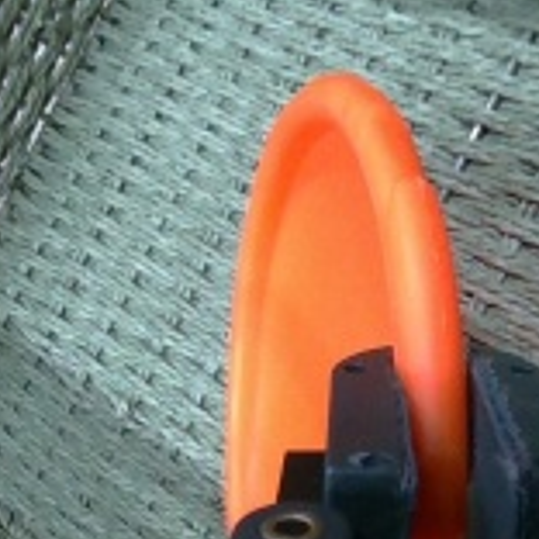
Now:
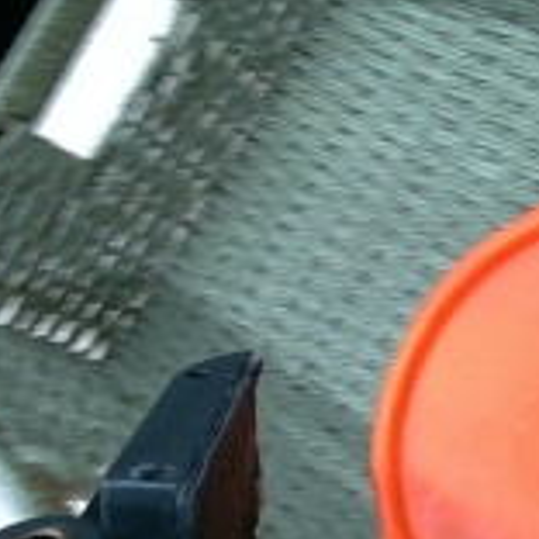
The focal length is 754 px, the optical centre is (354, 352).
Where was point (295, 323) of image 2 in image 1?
[118, 352]
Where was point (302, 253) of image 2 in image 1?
[120, 267]
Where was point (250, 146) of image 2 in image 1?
[53, 135]
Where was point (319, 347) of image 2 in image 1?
[147, 381]
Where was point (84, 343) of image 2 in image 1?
out of view
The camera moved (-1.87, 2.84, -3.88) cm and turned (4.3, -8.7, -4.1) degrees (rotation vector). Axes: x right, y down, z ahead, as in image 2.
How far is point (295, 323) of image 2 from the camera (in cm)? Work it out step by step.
Match in image 1: (118, 352)
Lens distortion: small
With the camera's turn undone = (118, 352) rotated by (-4.3, 8.7, 4.1) degrees = (237, 395)
Parallax in y = 395 - 323 = 72 px
Pixels from centre = 395 - 352 = 43 px
Depth = (focal length * move down - pixels from centre * move ahead) / parallax = (754 * 2.84 - 43 * (-3.88)) / 72 = (2141.36 - (-166.84)) / 72 = 2308.2 / 72 = 32.1 cm
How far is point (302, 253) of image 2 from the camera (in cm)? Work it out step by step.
Match in image 1: (120, 267)
Lens distortion: small
With the camera's turn undone = (120, 267) rotated by (-4.3, 8.7, 4.1) degrees = (246, 314)
Parallax in y = 314 - 253 = 61 px
Pixels from centre = 314 - 352 = -38 px
Depth = (focal length * move down - pixels from centre * move ahead) / parallax = (754 * 2.84 - (-38) * (-3.88)) / 61 = (2141.36 - 147.44) / 61 = 1993.92 / 61 = 32.7 cm
